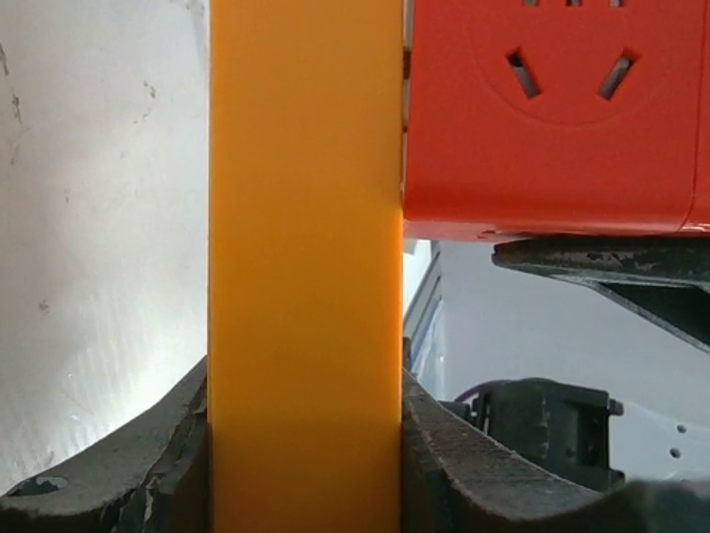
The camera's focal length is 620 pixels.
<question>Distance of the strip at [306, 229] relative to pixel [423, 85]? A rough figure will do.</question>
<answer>approx. 3 centimetres</answer>
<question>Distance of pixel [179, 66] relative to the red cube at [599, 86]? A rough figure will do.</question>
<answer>approx. 18 centimetres</answer>
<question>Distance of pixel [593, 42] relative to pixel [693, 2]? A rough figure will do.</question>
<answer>approx. 2 centimetres</answer>
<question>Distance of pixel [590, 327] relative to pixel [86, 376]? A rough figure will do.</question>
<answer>approx. 66 centimetres</answer>
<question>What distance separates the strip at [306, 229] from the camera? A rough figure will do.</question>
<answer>approx. 10 centimetres</answer>
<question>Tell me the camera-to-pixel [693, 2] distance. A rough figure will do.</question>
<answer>approx. 11 centimetres</answer>
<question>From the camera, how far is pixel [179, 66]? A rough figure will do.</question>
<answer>approx. 24 centimetres</answer>
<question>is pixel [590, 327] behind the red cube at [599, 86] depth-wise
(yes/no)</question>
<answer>yes</answer>
